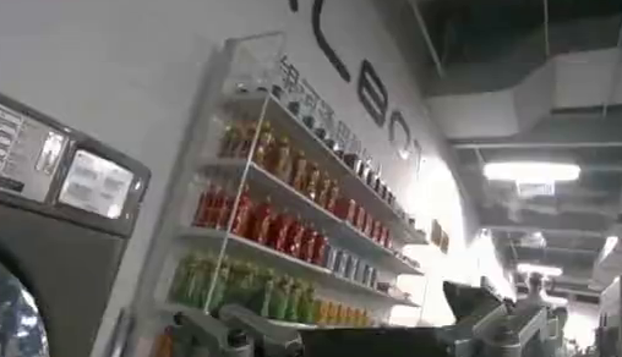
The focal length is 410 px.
please estimate depth for the point at (195, 258)
[1] 14.9 feet
[2] 3.8 feet
[3] 5.9 feet
[4] 9.4 feet
3
how far the point at (257, 179) from the point at (9, 318)
[1] 9.9 feet
[2] 15.1 feet
[3] 6.6 feet
[4] 4.3 feet
4
Give the depth of the point at (9, 318) relative to the camera.
[1] 1.9 feet
[2] 1.2 feet
1
What distance separates the point at (33, 286) from the camera?
[1] 2.8 feet
[2] 2.0 feet
2
Tell me how far into the scene the point at (43, 136) sits, measured from the camera.
[1] 2.0 feet
[2] 1.3 feet
1
distance camera the point at (358, 60)
[1] 11.5 feet
[2] 5.5 feet
1
Depth to the point at (257, 179), please.
[1] 4.2 feet
[2] 6.1 feet
2
